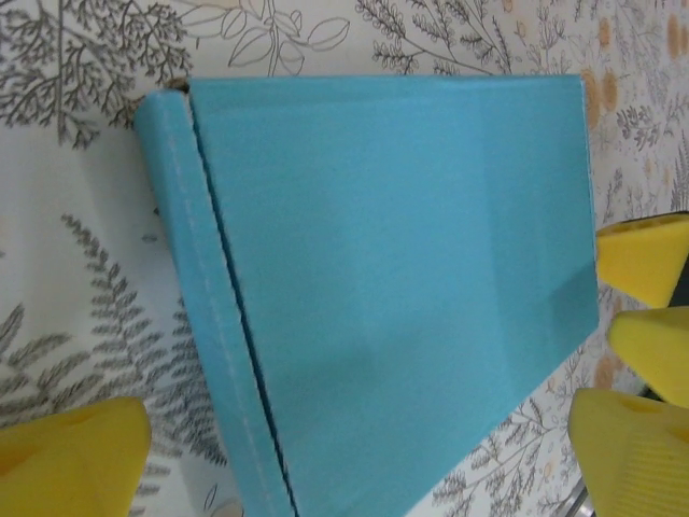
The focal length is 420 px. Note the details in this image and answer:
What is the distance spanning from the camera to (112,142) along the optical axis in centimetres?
9.9

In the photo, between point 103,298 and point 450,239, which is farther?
point 450,239

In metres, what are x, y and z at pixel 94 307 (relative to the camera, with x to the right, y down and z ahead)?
(-0.060, 0.011, 0.098)

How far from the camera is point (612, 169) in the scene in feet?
1.010

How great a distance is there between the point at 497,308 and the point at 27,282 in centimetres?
14.3

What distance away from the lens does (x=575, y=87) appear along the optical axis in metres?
0.191

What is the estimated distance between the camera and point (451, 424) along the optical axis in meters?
0.142

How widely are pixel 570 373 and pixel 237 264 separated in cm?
26.1

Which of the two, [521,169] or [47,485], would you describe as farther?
[521,169]

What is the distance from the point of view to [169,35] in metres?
0.106

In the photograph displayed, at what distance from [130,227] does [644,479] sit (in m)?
0.117

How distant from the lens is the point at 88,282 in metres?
0.097

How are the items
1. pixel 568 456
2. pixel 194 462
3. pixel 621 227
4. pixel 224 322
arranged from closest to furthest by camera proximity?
pixel 224 322 < pixel 194 462 < pixel 621 227 < pixel 568 456

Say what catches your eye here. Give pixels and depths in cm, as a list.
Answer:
- box (389, 280): 12.0 cm

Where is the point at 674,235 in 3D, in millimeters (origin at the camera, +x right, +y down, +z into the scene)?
(180, -13, 229)

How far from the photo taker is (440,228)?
5.24 inches

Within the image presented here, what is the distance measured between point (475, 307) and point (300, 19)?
11.1cm

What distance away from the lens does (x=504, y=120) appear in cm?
15.4
